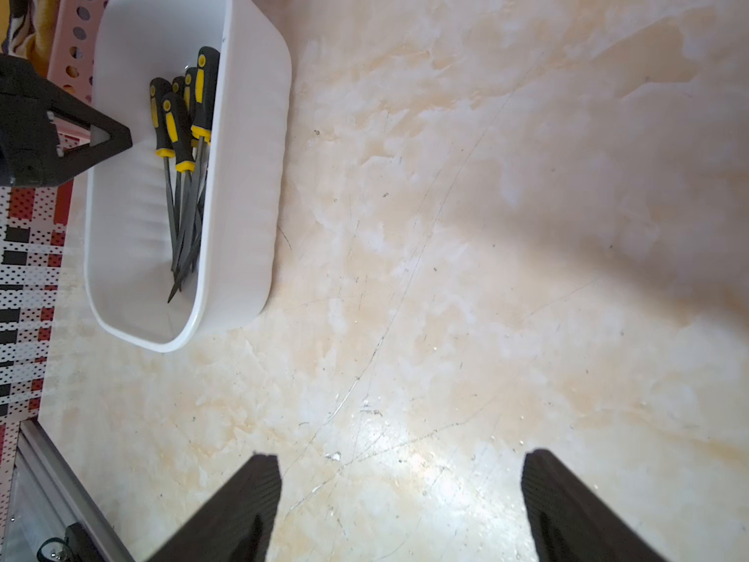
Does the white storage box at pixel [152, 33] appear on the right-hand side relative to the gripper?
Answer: no
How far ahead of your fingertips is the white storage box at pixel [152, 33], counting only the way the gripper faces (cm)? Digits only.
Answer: 26.5
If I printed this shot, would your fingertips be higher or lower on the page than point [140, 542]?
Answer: higher
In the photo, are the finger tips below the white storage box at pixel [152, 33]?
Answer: yes
